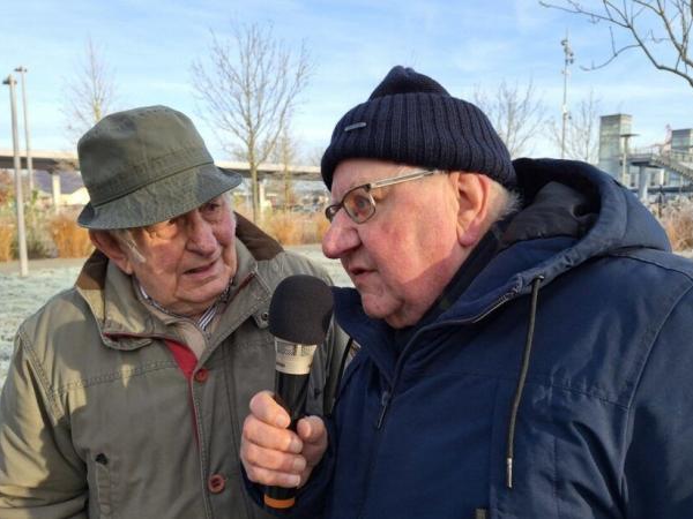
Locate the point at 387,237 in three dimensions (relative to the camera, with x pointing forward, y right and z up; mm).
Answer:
(1508, 107, 59)

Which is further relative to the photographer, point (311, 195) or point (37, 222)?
point (311, 195)

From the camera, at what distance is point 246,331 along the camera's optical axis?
2.04 meters

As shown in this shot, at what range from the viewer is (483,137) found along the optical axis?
5.01 feet

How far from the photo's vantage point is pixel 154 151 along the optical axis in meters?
2.00

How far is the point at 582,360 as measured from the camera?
1.17m

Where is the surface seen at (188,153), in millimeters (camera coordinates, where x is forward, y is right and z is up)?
(2077, -564, 378)

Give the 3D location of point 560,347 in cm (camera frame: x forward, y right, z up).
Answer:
(121, 45, -18)

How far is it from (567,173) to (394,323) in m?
0.63

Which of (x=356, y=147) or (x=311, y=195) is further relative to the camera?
(x=311, y=195)

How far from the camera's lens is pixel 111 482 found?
6.18 ft

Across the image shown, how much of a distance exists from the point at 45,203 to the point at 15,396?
857 inches

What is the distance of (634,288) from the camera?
119 cm

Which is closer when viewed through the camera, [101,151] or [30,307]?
[101,151]

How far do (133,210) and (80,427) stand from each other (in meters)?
0.74

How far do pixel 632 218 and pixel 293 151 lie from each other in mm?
28858

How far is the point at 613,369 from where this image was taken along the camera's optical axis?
3.70 feet

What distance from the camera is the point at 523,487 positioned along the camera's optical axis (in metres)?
1.15

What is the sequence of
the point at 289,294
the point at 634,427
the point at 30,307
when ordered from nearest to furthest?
the point at 634,427 → the point at 289,294 → the point at 30,307

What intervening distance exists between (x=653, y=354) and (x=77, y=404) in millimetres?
1694

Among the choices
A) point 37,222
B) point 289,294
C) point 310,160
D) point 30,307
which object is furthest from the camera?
point 310,160

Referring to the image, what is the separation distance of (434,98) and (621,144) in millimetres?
48620

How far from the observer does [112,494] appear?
188 cm
